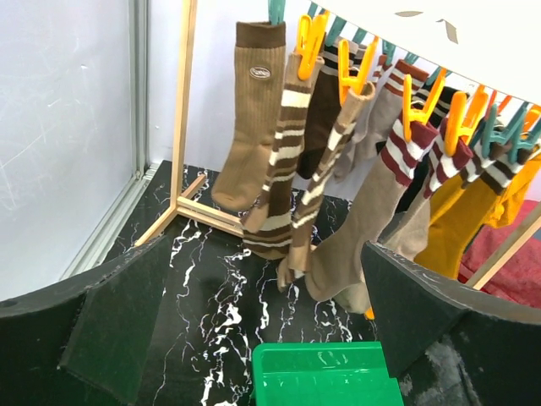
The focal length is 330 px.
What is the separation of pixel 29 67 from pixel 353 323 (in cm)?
59.9

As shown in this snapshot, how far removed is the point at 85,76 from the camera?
50.3 cm

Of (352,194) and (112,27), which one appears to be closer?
(112,27)

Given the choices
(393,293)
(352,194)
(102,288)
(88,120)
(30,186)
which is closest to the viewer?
(102,288)

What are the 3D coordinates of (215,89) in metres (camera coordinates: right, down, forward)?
(-0.124, -0.259, 0.728)

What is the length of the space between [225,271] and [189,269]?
63 millimetres

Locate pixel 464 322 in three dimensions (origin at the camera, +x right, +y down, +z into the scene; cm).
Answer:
(4.5, 2.7, 7.5)

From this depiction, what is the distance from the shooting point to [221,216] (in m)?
0.670

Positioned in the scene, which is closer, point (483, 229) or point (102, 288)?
point (102, 288)

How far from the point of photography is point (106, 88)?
1.882 ft

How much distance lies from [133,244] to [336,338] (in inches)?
15.59

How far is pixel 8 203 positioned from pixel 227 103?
473 mm

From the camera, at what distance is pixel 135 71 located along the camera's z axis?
26.39 inches

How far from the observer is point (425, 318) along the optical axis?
0.092 meters

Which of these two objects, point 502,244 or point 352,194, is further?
point 352,194

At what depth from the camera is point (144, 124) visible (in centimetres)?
75.5

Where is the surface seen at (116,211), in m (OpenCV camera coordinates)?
(-0.314, 0.012, 0.662)

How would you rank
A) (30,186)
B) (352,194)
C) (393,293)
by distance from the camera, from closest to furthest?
(393,293) → (30,186) → (352,194)

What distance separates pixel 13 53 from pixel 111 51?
22.7cm

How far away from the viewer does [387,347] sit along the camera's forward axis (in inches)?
4.67

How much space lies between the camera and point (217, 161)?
2.750 feet

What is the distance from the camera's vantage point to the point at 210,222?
0.678m

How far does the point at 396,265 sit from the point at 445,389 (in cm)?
4.0
